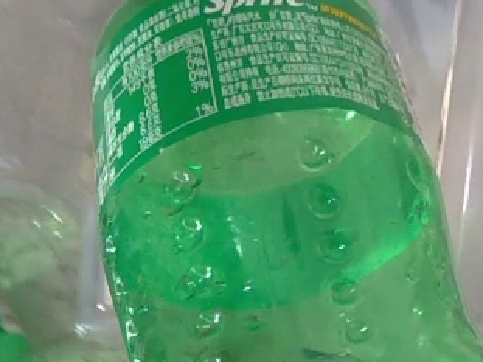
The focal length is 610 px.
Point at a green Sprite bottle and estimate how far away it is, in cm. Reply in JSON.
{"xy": [302, 323], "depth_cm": 8.0}
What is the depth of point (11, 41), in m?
0.23
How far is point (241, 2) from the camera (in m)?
0.10
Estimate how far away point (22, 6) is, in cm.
23.6
